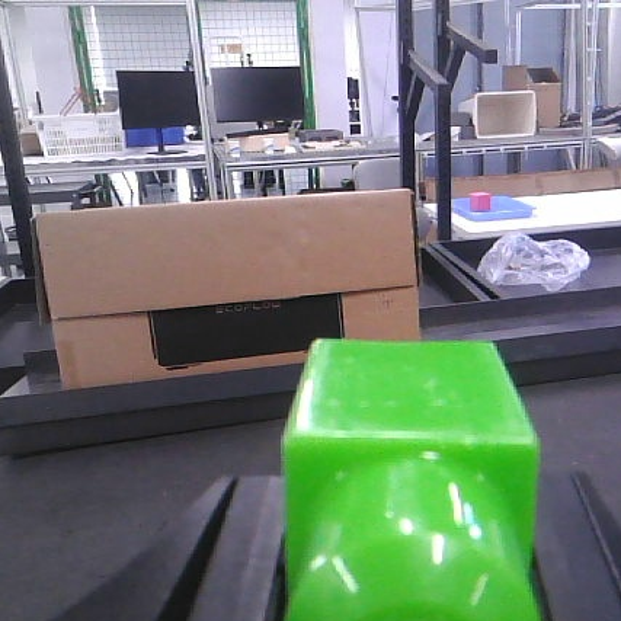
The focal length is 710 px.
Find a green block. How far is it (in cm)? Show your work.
Pixel: (412, 438)
Opposite edges: (285, 518), (534, 518)
Size in the image = 534 - 285 = 249 px
Actual size: about 3.0 cm
Distance = focal length * actual size / size in the image = 710 * 3.0 / 249 = 8.6 cm
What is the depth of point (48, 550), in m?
0.696
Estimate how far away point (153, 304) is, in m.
0.866
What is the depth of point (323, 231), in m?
0.897
